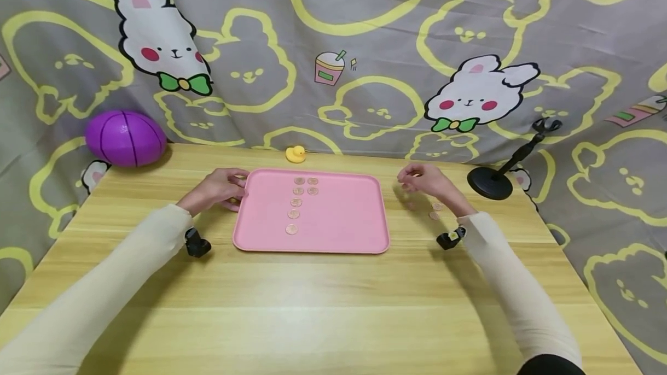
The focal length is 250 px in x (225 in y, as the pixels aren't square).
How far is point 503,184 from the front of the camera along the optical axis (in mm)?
654

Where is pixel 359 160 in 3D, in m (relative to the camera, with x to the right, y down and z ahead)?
(0.070, -0.079, 0.674)

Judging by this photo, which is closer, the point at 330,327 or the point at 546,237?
the point at 330,327

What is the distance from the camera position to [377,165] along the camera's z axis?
2.197ft

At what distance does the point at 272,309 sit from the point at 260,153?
1.325ft

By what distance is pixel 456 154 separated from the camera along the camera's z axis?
0.685 m

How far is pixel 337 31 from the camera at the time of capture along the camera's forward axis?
427mm

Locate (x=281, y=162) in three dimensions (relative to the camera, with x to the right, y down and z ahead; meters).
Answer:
(-0.130, -0.070, 0.636)

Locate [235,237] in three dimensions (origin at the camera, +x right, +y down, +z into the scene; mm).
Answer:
(-185, 105, 480)

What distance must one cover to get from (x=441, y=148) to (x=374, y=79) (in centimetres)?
29.4

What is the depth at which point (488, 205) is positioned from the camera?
64.9 centimetres

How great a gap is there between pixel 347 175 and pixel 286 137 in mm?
181

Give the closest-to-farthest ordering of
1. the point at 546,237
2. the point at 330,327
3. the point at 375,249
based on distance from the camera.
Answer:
the point at 330,327, the point at 375,249, the point at 546,237

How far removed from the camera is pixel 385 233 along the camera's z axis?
52.5 cm

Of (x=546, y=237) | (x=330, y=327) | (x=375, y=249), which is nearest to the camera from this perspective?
(x=330, y=327)

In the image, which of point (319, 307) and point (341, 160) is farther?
point (341, 160)

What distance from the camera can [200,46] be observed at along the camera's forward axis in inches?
16.21

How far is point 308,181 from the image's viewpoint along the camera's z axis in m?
0.601

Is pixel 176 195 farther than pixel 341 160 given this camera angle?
No

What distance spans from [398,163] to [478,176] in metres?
0.211

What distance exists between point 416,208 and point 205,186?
444 millimetres

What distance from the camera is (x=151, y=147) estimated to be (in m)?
0.522

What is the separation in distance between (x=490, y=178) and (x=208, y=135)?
2.354 feet
